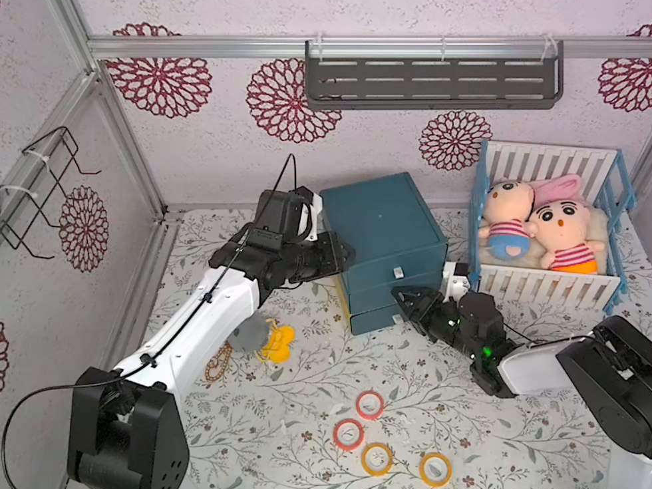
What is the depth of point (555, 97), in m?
0.944
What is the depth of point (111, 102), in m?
1.023
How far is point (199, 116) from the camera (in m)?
1.087
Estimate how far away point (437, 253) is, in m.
0.884
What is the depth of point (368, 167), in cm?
121.0
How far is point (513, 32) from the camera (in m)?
0.958
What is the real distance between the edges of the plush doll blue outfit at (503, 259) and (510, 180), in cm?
17.3
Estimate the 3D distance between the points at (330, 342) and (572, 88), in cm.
73.7
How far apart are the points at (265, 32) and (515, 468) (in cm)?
91.3
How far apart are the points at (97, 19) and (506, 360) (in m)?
0.941
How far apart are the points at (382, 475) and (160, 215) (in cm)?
84.6
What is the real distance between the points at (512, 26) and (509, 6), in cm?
4.0
